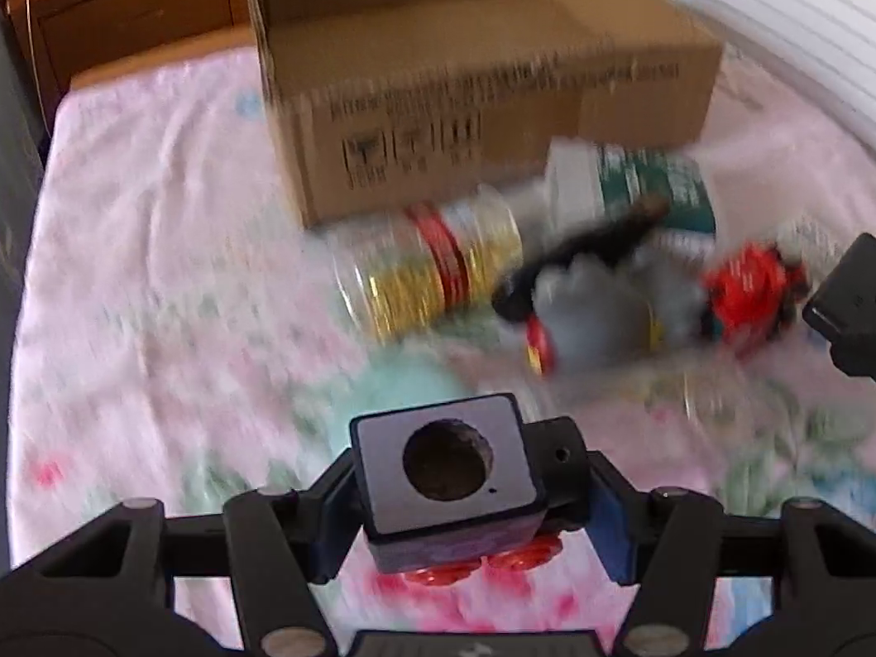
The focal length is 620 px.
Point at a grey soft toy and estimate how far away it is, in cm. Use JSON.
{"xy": [599, 306], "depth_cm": 22.2}
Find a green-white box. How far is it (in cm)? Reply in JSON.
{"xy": [640, 190], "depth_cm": 27.2}
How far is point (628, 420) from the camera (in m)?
0.244
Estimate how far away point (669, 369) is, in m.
0.260
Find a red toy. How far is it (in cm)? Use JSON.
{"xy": [752, 290], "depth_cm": 23.1}
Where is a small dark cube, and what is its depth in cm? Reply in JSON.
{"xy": [450, 473], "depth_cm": 12.1}
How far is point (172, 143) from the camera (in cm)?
35.1
